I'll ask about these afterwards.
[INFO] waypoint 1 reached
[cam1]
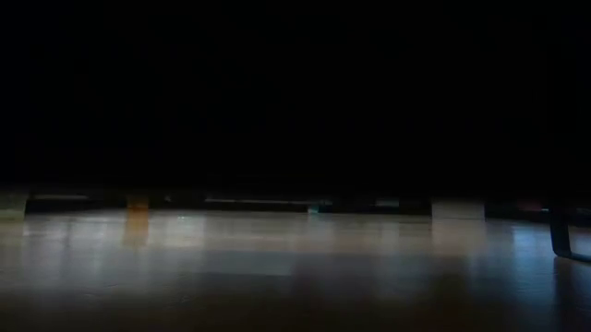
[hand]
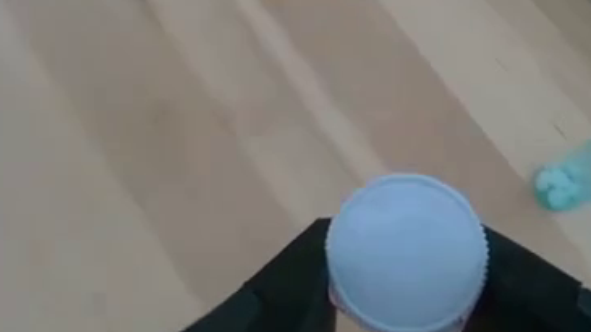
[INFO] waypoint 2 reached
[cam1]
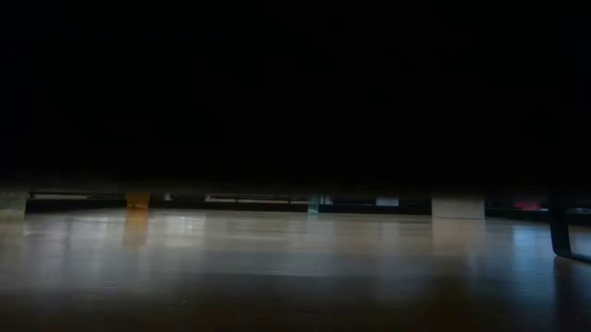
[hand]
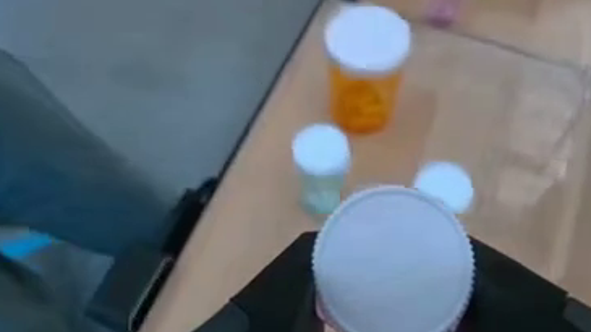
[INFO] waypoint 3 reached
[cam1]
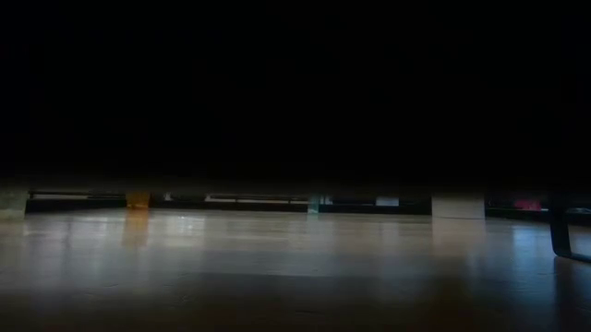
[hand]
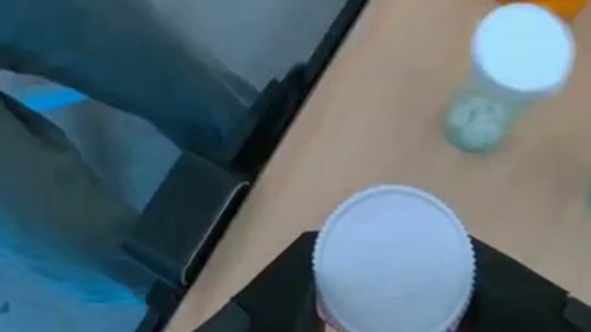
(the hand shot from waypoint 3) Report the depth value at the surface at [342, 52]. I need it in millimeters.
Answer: roughly 209mm
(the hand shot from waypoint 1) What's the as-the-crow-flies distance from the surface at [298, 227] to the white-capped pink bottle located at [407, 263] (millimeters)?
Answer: roughly 137mm
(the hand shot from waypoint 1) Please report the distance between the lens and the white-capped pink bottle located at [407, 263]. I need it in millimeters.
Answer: roughly 82mm
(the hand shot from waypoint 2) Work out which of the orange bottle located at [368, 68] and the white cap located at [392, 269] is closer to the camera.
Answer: the white cap
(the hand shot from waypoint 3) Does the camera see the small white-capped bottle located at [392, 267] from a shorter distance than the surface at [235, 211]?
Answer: yes
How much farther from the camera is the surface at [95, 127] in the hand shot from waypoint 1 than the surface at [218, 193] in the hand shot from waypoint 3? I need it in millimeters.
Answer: 38mm
